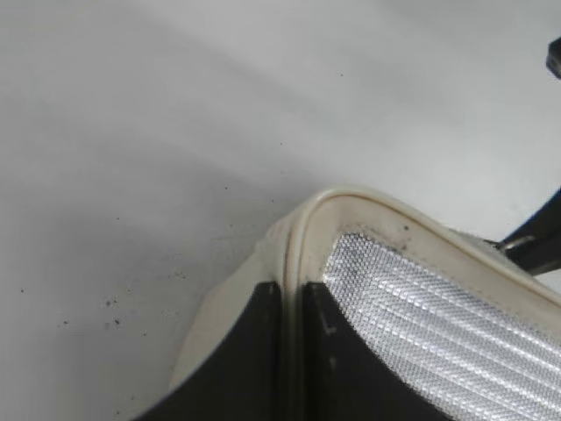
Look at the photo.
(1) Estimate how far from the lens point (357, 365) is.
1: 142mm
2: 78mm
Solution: 2
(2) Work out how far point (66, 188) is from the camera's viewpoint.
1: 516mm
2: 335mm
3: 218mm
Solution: 3
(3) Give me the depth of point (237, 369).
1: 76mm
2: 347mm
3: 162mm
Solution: 1
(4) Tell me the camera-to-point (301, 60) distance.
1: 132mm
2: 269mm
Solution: 2
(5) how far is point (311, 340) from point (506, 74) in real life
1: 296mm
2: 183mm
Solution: 1
